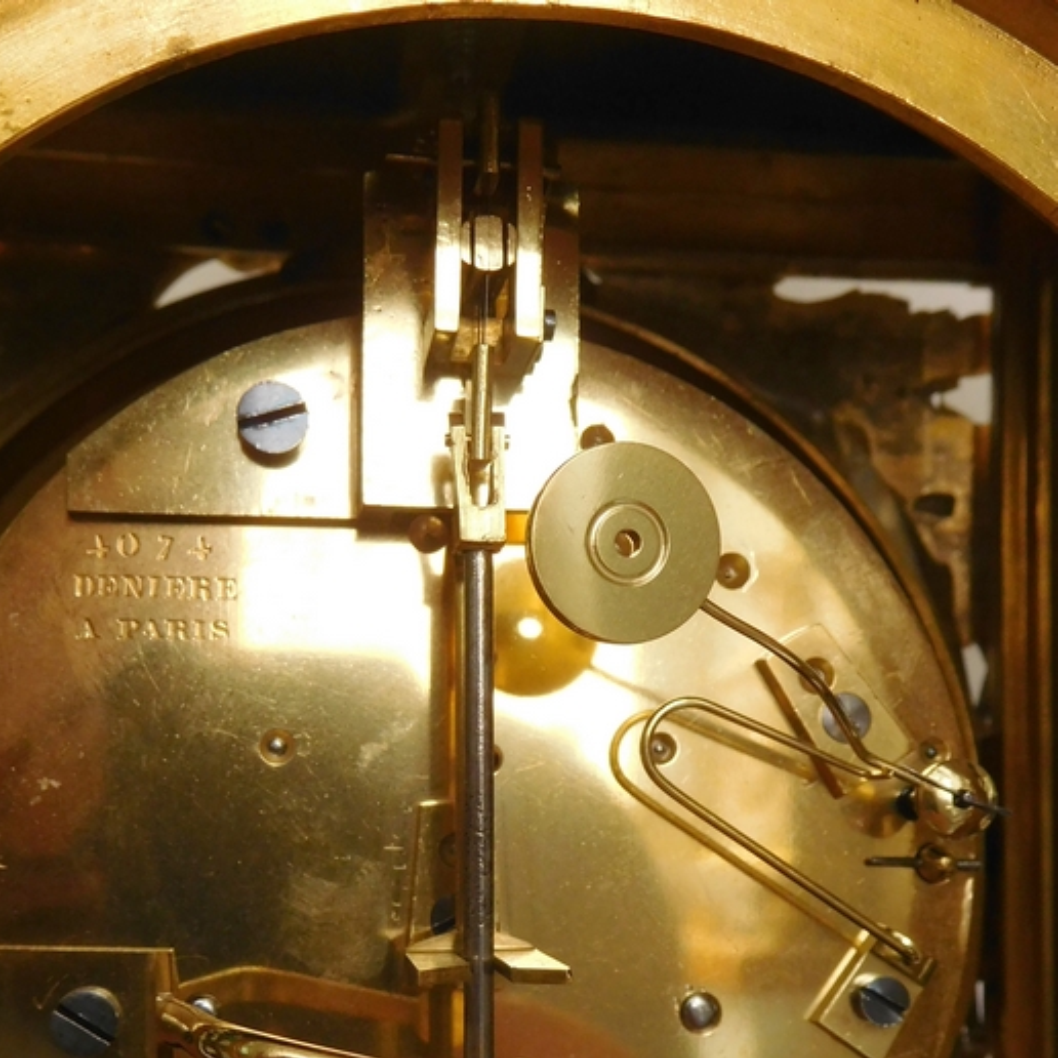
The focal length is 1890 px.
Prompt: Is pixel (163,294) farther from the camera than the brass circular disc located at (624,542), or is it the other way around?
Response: pixel (163,294)

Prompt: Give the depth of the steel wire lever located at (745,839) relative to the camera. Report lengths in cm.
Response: 16.6 cm

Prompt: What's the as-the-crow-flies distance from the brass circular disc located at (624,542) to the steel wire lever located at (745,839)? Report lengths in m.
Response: 0.031 m

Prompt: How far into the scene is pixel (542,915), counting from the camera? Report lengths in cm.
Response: 16.6 cm

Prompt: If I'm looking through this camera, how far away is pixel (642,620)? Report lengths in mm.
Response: 153 mm

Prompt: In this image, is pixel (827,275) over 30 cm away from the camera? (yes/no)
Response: no

